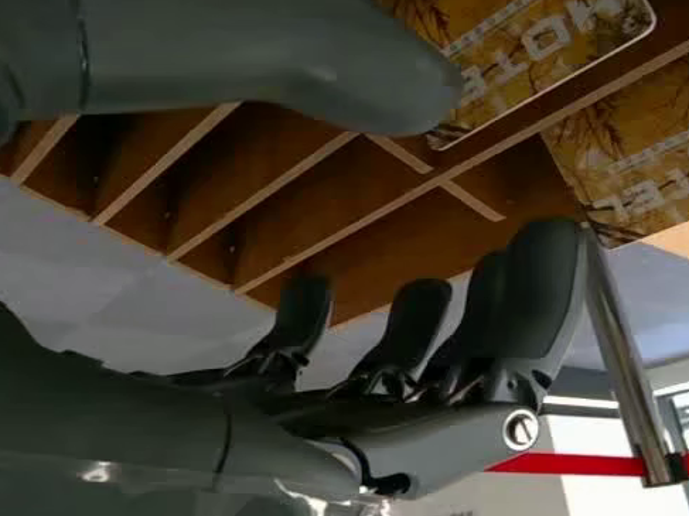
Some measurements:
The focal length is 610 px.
Where along the depth axis is the point at (467, 23), counting from the camera?
[A] 32.0cm [B] 14.1cm [C] 9.3cm [D] 21.2cm

[B]

What's the distance from my viewpoint to the point at (630, 224)?
[A] 30.6cm [B] 15.8cm [C] 59.2cm [D] 114.5cm

[B]

Estimate the distance from the camera to the point at (659, 183).
[A] 3.4cm [B] 7.2cm [C] 15.3cm

[C]

